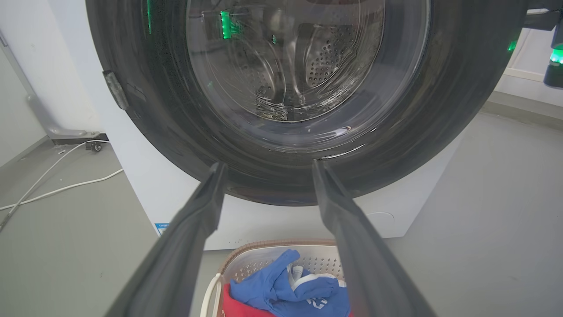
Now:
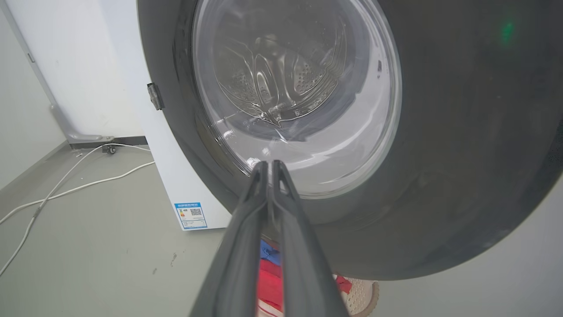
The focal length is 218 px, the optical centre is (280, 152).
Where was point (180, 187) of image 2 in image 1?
[161, 203]
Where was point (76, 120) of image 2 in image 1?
[57, 113]
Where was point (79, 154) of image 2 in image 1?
[62, 151]
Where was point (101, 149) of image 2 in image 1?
[84, 146]
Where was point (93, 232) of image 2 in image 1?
[65, 247]
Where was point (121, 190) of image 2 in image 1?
[102, 195]
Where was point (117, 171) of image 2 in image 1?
[100, 172]
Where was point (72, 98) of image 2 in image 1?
[51, 88]
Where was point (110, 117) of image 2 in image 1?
[94, 110]
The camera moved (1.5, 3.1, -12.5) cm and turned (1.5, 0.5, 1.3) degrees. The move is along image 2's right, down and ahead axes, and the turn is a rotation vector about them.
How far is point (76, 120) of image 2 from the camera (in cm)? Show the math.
Same point in image 1: (57, 113)
Lens distortion: too large to triangulate
Depth by eye ≈ 99.0 cm
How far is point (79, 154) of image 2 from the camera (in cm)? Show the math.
Same point in image 1: (62, 151)
Lens distortion: too large to triangulate
Depth by eye ≈ 103.3 cm
